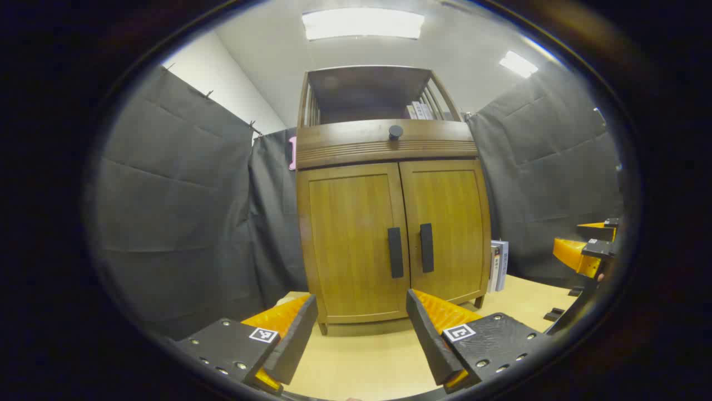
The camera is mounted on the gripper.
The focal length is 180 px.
Estimate how far from the lens the spot at pixel (286, 218) is.
a) 261.5 cm
b) 119.5 cm
b
Is the spot at pixel (295, 272) out past 50 cm from the camera?
a) Yes
b) No
a
So how far away from us is the spot at pixel (220, 165) in this picture?
a) 99.7 cm
b) 61.6 cm
a
Camera distance of the spot at pixel (226, 138)?
a) 227.3 cm
b) 105.3 cm
b
Taking 70 cm as the threshold, is the spot at pixel (313, 290) beyond it from the camera?
a) Yes
b) No
b
